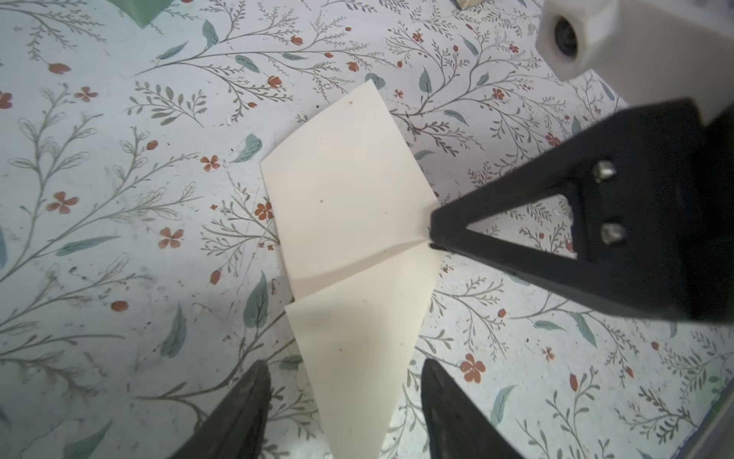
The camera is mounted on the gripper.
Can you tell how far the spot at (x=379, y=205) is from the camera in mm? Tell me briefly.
148 mm.
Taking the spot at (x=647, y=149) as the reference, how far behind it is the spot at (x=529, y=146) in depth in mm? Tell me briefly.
Roughly 188 mm.
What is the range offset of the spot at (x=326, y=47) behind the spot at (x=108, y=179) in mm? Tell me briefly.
It's 82 mm deeper.
